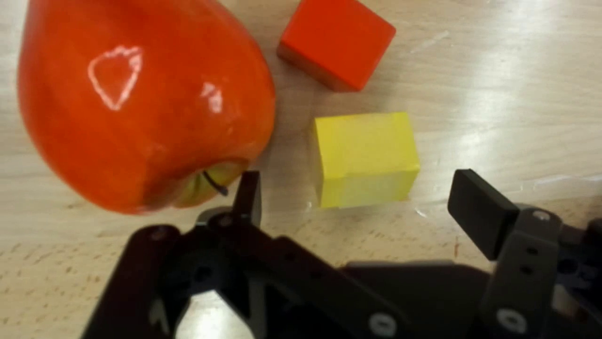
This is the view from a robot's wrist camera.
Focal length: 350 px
> Across, is the yellow block at (366, 153) bigger than 3 cm?
yes
> Estimate depth: the yellow block at (366, 153). A rough figure will do.
14 cm
> Let me know the depth of the apple at (145, 108). A rough figure will do.
9 cm
